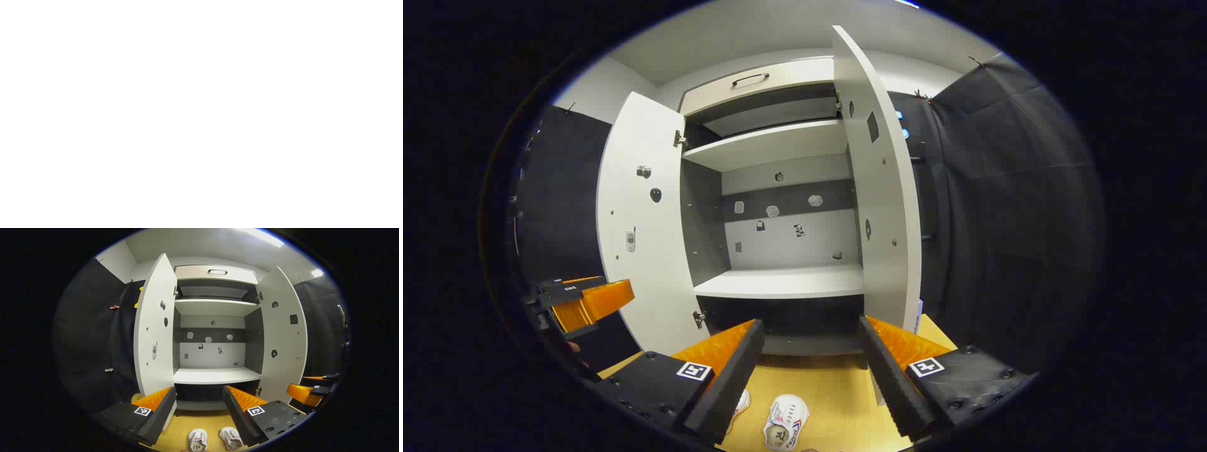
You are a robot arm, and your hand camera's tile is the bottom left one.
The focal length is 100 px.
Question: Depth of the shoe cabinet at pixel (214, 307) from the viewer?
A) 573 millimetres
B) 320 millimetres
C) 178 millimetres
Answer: A

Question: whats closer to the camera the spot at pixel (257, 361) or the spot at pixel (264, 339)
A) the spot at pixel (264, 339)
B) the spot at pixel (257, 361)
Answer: A

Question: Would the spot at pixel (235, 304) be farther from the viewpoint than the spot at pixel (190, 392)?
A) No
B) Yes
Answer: A

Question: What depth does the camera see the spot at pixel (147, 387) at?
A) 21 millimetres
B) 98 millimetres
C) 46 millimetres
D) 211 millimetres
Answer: D

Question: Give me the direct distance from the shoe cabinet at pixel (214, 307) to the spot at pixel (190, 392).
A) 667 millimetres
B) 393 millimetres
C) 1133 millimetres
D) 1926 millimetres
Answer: A

